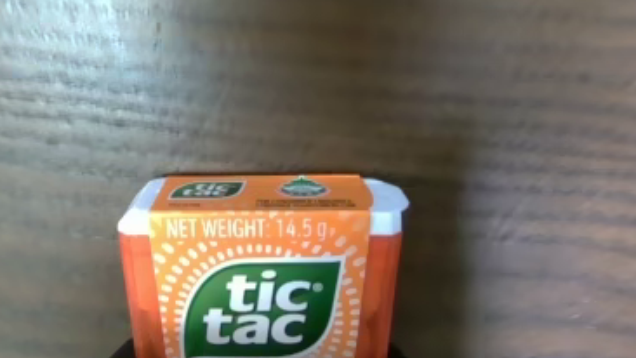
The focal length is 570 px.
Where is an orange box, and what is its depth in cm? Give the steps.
Position in the image: (259, 252)
Opposite edges: (134, 328), (390, 328)
Size in pixels = 390 - 134 = 256 px
Actual size ~ 3.4 cm
Depth = focal length * actual size / size in pixels = 570 * 3.4 / 256 = 7.6 cm
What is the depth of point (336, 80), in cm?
9.1
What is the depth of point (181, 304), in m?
0.074
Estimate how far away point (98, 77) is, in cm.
9.0
